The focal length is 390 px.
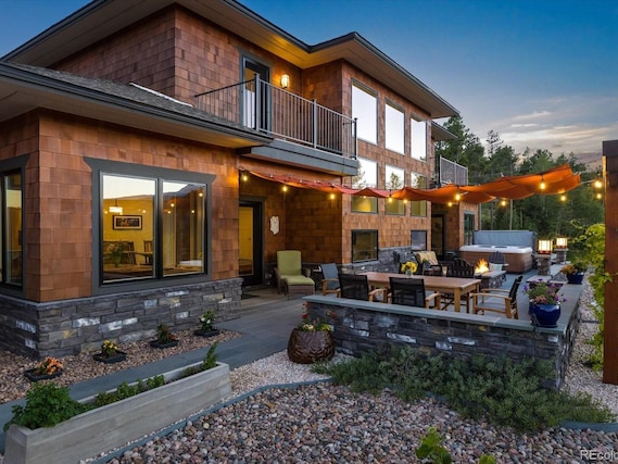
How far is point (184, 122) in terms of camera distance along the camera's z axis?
5.50 metres

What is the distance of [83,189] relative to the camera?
518cm

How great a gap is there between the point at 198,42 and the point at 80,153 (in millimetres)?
4078

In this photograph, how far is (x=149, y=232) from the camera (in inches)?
234

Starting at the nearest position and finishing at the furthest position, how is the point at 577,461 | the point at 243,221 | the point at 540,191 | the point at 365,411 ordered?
the point at 577,461 < the point at 365,411 < the point at 540,191 < the point at 243,221

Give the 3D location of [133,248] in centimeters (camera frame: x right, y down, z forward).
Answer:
(-263, 24, 577)

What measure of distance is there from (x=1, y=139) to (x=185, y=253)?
305 centimetres

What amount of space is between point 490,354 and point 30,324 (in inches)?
218

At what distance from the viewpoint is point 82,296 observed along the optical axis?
5152 mm

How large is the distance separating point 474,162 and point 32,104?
36.7 meters

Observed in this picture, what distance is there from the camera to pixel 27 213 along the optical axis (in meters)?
4.98

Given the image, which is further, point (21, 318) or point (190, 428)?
point (21, 318)

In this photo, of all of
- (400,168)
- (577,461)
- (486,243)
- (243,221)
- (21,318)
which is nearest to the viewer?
(577,461)

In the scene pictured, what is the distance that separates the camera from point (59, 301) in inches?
194

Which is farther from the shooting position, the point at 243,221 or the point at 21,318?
the point at 243,221

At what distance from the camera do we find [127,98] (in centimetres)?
489

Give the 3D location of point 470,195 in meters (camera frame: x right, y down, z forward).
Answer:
(3.05, -0.70, 7.39)

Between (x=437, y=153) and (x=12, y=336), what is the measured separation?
35.0 m

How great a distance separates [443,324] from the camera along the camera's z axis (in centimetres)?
455

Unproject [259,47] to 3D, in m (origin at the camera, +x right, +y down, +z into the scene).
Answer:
(-1.20, -4.43, 9.33)

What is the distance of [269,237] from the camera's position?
10805 mm

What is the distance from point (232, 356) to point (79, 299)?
2165 millimetres

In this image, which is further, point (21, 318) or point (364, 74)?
point (364, 74)
